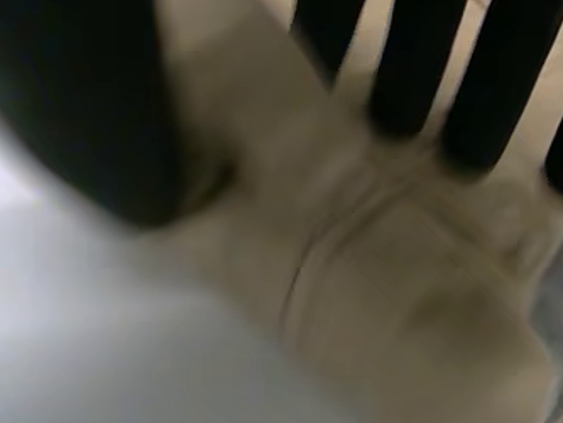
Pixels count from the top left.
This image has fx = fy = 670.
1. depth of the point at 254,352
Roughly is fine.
approximately 13 centimetres
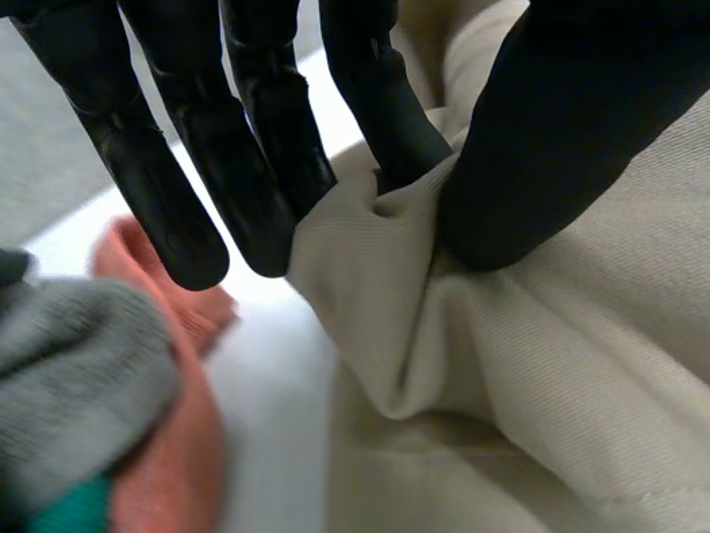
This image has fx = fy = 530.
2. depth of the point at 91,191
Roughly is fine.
approximately 56 centimetres
